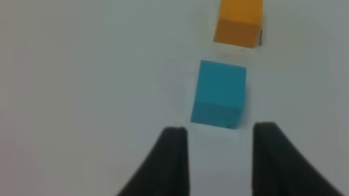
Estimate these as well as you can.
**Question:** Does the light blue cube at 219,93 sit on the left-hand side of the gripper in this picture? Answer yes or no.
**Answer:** No

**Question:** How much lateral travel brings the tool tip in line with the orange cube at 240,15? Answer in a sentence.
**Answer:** The sideways correction needed to align the end effector with the orange cube at 240,15 is 42 millimeters to the right.

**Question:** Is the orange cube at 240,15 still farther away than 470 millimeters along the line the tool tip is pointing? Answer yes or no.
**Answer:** No

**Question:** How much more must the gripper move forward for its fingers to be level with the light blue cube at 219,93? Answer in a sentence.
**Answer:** The approach-axis offset between the TCP and the light blue cube at 219,93 is 215 millimeters.

